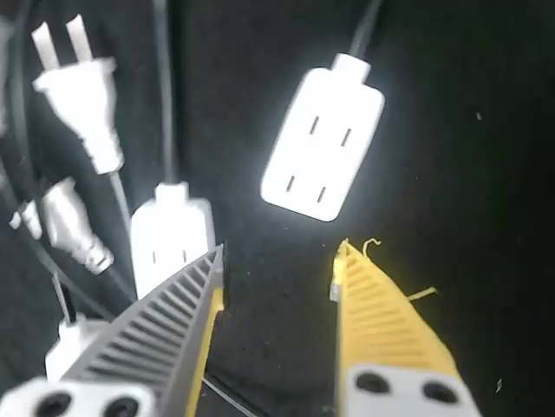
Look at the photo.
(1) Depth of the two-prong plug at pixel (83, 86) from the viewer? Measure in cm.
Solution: ~13.5 cm.
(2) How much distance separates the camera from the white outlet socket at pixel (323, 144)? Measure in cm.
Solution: ~13.7 cm.
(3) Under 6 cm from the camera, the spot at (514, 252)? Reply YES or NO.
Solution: NO.
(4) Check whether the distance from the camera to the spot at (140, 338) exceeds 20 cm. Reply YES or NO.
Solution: NO.
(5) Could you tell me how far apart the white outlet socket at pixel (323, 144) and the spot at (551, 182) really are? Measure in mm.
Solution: ~90 mm.
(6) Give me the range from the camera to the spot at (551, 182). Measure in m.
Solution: ~0.149 m.
